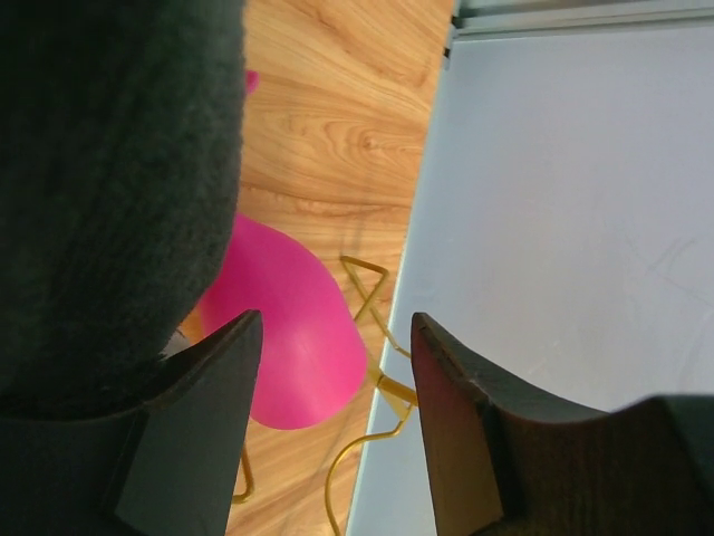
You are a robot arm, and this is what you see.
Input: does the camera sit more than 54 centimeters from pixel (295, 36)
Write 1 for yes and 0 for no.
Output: 0
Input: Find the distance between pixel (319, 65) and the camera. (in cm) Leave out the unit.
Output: 27.5
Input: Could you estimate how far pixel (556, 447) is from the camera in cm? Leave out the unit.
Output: 4.6
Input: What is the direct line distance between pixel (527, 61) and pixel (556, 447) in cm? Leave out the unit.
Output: 45.4
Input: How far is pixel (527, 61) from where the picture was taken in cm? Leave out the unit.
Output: 41.8
